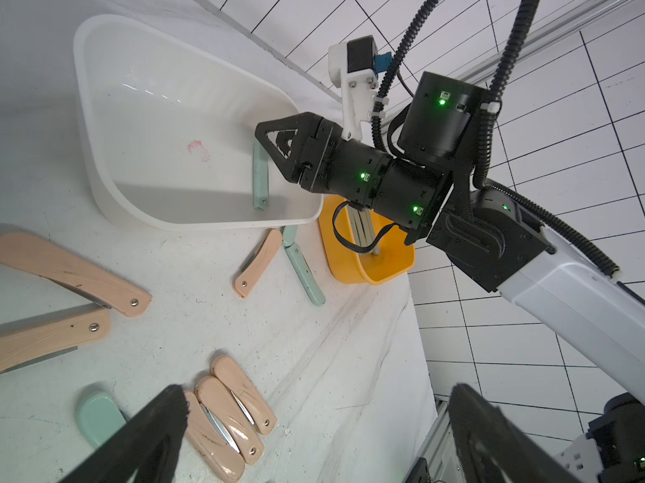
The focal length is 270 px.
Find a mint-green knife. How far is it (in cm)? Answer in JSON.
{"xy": [296, 257], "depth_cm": 38.4}
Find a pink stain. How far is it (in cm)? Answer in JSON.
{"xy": [194, 145], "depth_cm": 29.9}
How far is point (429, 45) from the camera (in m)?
0.555
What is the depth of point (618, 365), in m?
0.215
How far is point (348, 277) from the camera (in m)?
0.432
